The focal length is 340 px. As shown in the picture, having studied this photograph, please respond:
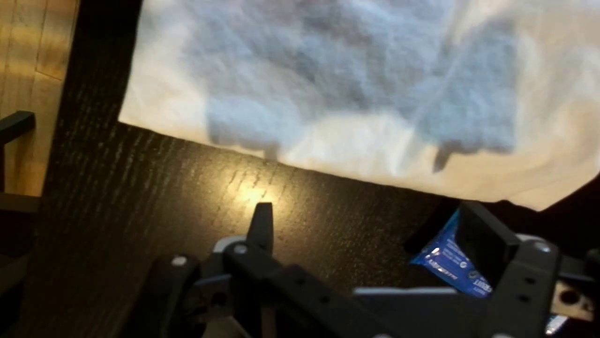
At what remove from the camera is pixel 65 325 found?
0.754ft

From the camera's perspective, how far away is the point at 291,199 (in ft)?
0.702

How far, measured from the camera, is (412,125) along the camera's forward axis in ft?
0.615

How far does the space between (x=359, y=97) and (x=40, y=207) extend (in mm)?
194

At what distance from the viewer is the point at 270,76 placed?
17.8 centimetres

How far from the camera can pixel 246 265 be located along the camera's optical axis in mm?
106

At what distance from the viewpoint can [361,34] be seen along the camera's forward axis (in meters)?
0.176

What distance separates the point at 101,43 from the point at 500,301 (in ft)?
0.655

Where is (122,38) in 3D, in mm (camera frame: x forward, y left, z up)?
(174, 91, 67)

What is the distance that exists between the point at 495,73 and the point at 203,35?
14.9cm

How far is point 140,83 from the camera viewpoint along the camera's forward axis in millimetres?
167

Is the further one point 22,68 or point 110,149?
point 22,68

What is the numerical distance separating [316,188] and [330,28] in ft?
0.301

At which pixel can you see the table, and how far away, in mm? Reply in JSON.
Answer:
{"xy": [126, 211], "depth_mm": 207}

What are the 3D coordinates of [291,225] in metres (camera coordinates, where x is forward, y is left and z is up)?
(0.221, 0.007, -0.034)

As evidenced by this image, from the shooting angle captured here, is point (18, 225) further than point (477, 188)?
Yes

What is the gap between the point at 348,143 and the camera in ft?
0.626

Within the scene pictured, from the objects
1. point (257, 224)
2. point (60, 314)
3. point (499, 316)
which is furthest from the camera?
point (60, 314)

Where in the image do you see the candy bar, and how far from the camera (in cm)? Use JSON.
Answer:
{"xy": [448, 265], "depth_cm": 23.3}
